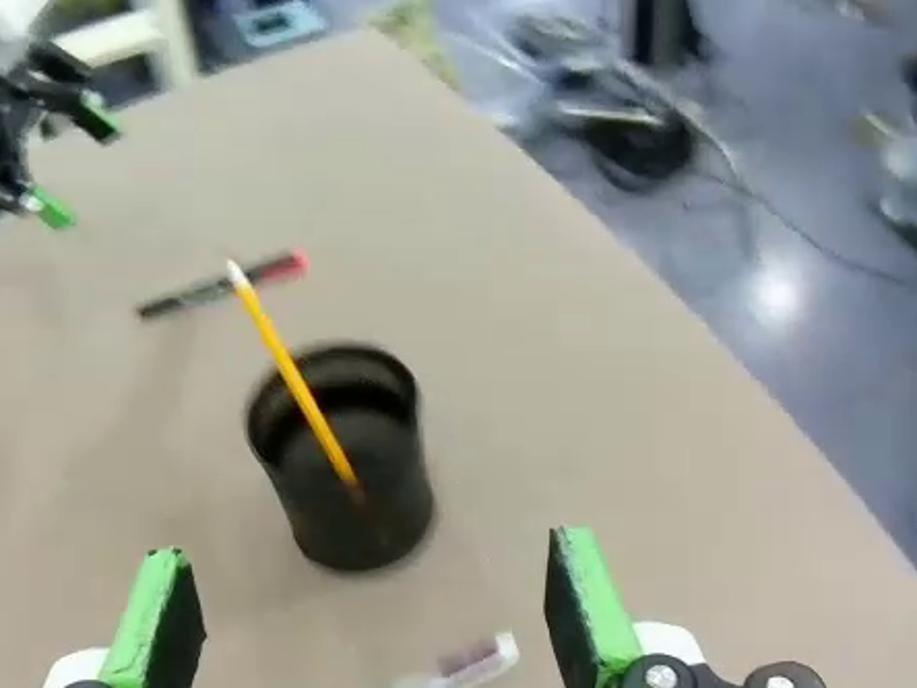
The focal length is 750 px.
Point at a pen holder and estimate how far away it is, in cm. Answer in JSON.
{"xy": [319, 511], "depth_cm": 33.9}
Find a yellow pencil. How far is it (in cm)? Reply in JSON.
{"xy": [288, 370], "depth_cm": 32.8}
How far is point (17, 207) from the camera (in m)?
0.436
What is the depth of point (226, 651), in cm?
37.5
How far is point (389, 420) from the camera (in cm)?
38.9
